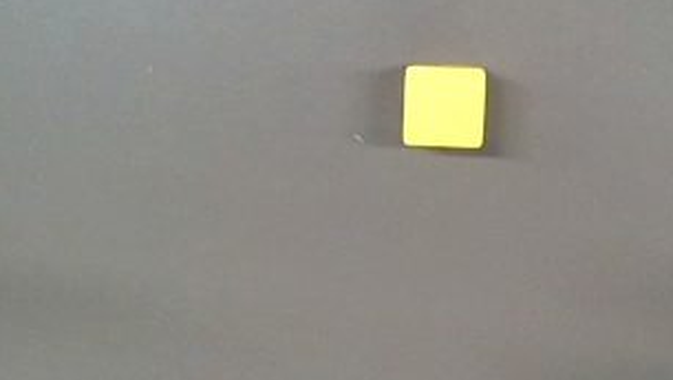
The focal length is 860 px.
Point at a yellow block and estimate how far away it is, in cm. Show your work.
Position in the image: (446, 96)
Edges: (443, 148), (446, 64)
Apparent size = √((446 − 443)² + (148 − 64)²) = 84 px
Real size ≈ 5.2 cm
Depth = focal length × real size / apparent size = 860 × 5.2 / 84 = 53.2 cm
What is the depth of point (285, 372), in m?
0.61
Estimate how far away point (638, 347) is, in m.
0.60
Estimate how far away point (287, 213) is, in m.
0.59
